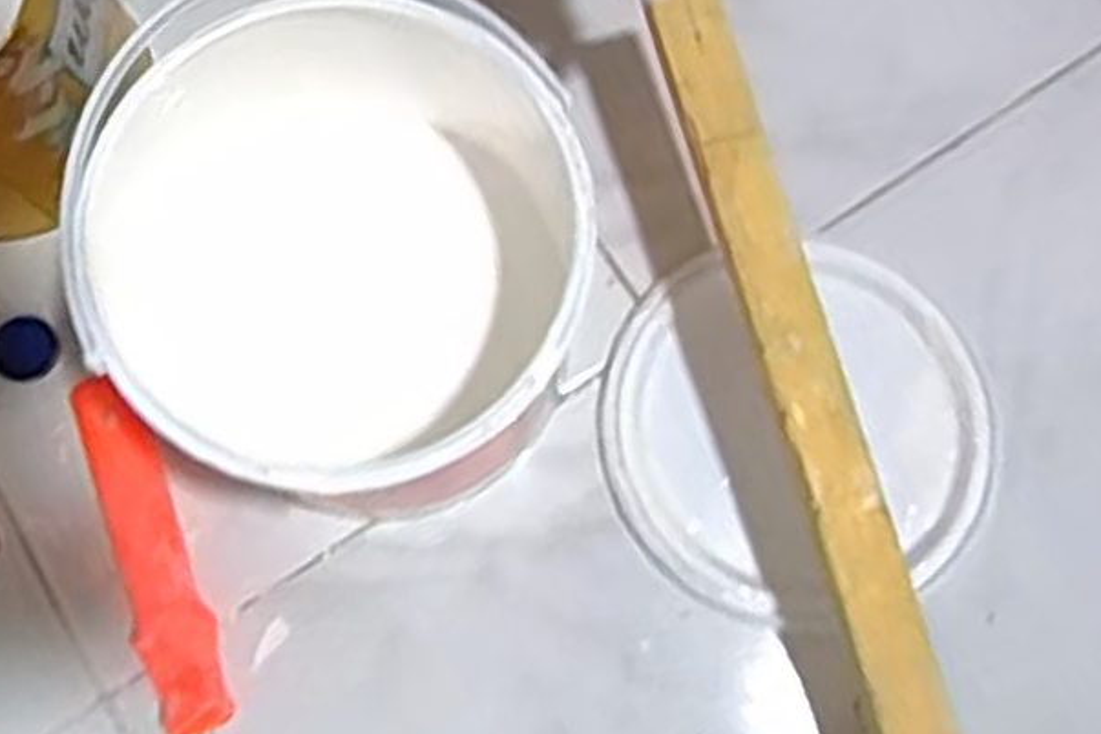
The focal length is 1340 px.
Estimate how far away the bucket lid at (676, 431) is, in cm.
61.1
